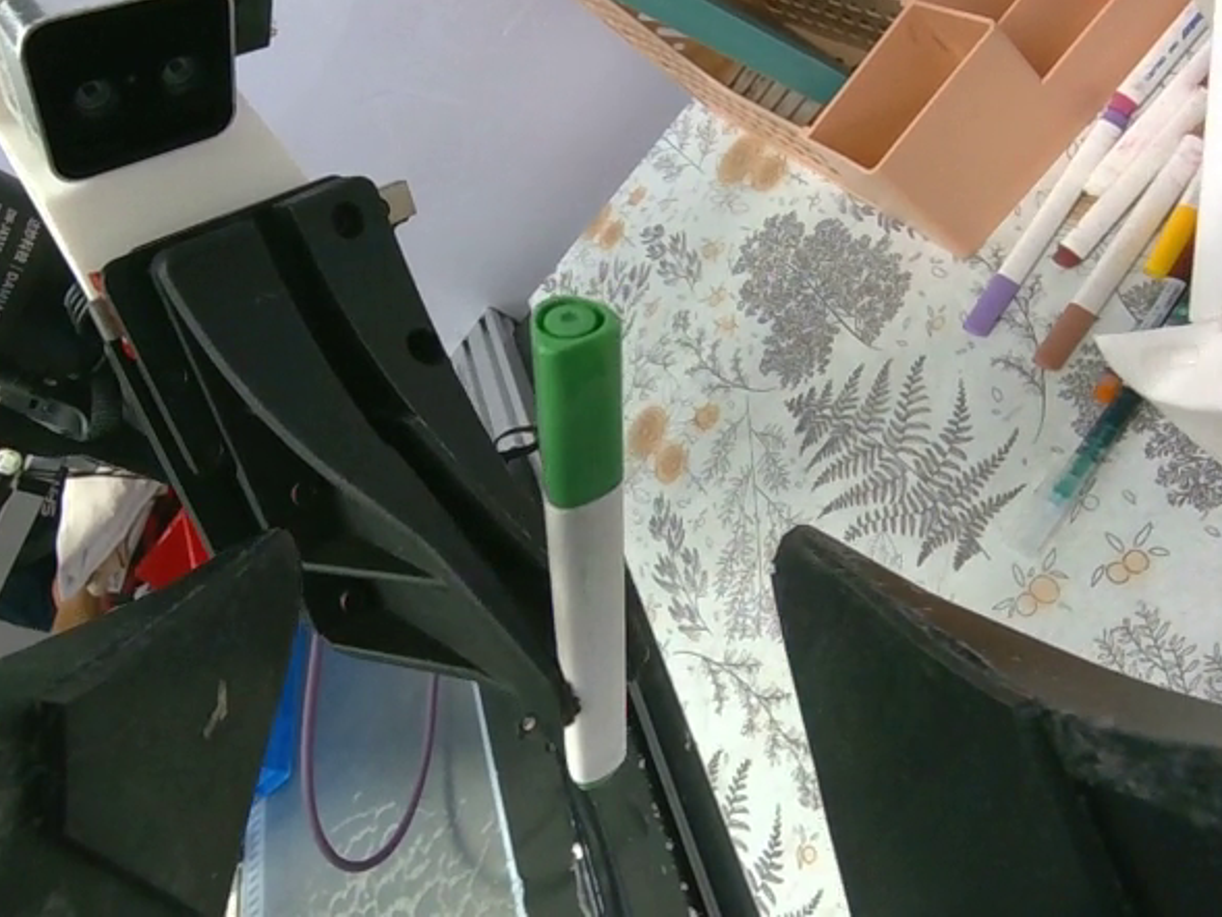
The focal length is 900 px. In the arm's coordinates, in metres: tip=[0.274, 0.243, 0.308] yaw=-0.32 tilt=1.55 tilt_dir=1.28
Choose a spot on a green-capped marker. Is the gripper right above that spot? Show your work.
Green-capped marker: pixel (579, 335)
Spot straight below the gripper: (540, 541)
Offset right in the picture ≈ 0.038 m
Offset up in the picture ≈ 0.004 m
Picture right, in the arm's axes = (cos(yaw), sin(yaw)) = (cos(-0.32), sin(-0.32)) = (0.949, -0.315)
Picture up, in the arm's axes = (-sin(yaw), cos(yaw)) = (0.315, 0.949)
Move = offset right × picture right + offset up × picture up = 0.038 × (0.949, -0.315) + 0.004 × (0.315, 0.949) = (0.037, -0.008) m
Goal = tip + move = (0.274, 0.243) + (0.037, -0.008) = (0.311, 0.235) m
Length of the move = √(0.037² + (-0.008)²) = 0.038 m
Lined up (within 0.02 m)? 0.038 ≥ 0.02, so no
